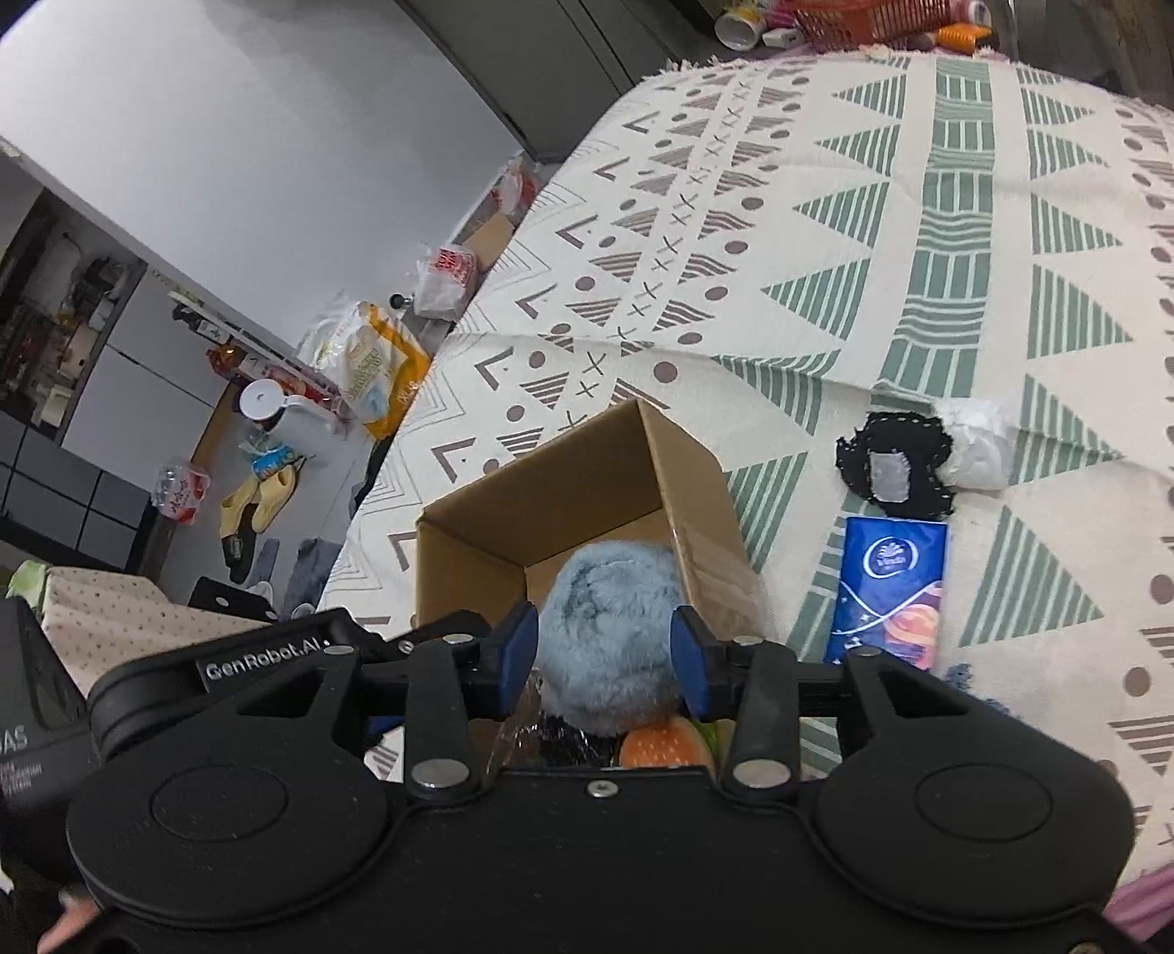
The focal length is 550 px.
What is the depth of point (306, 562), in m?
1.26
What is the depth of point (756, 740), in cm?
6.4
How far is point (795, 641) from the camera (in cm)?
24.9
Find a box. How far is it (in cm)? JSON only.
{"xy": [587, 470], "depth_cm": 28.2}
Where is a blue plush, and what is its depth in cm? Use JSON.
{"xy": [613, 624], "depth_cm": 22.6}
